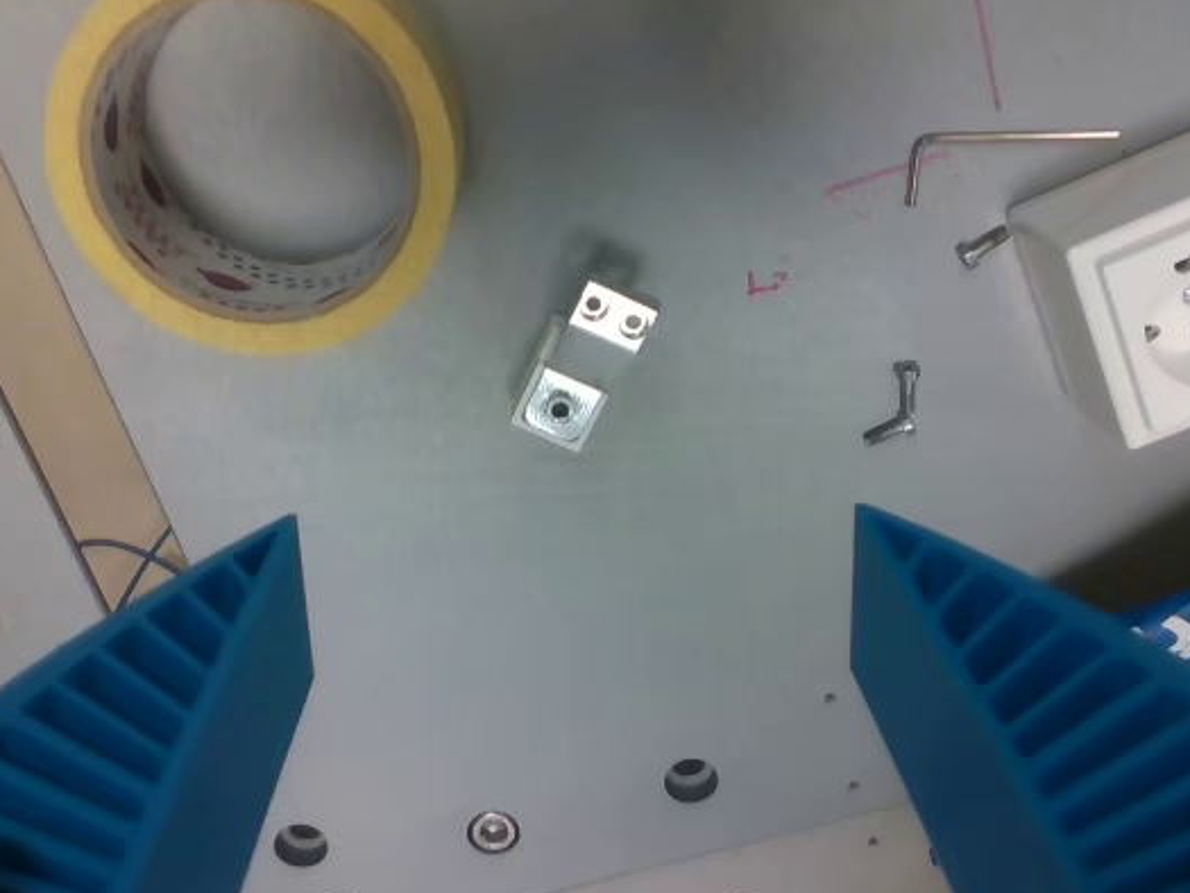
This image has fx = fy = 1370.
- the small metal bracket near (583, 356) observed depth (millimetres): 402
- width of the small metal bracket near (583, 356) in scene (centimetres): 2.4
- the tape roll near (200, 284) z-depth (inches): 14.7
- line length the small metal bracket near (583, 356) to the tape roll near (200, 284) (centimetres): 10.9
